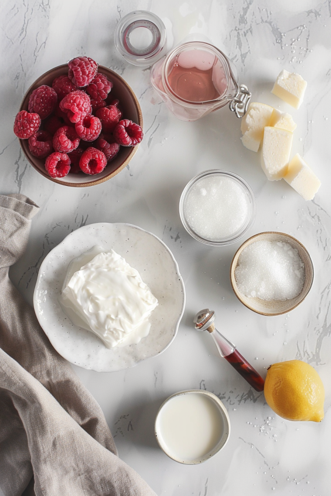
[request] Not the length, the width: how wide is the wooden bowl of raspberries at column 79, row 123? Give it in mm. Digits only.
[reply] 122
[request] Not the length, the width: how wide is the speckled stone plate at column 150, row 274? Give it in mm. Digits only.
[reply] 160
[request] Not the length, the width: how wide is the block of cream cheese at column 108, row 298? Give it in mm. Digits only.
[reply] 83
